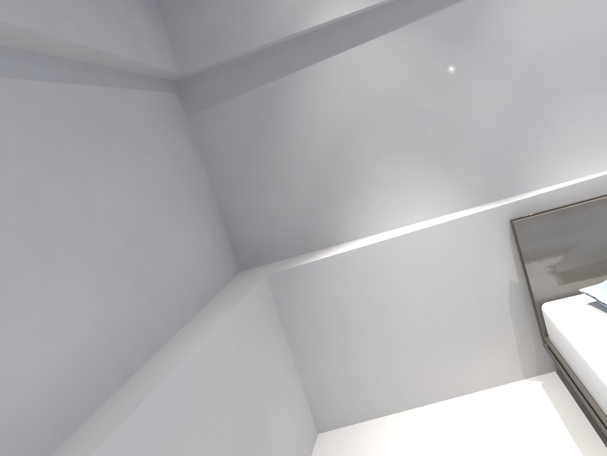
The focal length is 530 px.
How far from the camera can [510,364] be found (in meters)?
2.67

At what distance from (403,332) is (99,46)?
1.89 meters

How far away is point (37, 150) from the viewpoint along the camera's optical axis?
1588mm

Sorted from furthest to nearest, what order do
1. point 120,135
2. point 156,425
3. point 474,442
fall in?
point 474,442
point 120,135
point 156,425

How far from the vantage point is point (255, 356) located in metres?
2.29

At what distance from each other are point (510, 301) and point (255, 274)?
130cm

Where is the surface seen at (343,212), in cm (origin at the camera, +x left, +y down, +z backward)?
(-22, -8, -283)

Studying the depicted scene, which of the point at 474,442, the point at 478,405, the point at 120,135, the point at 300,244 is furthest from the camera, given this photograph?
the point at 300,244

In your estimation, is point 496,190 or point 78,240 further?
point 496,190

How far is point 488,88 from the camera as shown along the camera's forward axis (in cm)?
259

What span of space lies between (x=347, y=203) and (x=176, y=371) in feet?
4.69

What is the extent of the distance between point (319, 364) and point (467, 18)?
6.13ft

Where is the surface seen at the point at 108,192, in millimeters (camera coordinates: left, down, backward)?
(705, -130, -1904)

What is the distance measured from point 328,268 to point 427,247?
502mm

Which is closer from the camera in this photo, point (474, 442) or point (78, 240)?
point (78, 240)

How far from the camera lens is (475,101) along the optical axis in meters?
2.62

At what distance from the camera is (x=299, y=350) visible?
8.92 ft

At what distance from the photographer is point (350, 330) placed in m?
2.69

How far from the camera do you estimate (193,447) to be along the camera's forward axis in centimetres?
166

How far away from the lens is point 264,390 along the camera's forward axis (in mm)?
2283

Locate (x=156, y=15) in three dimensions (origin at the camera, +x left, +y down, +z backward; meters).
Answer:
(0.73, -1.05, -2.60)

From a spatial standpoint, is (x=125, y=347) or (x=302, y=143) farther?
(x=302, y=143)

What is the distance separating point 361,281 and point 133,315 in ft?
3.93
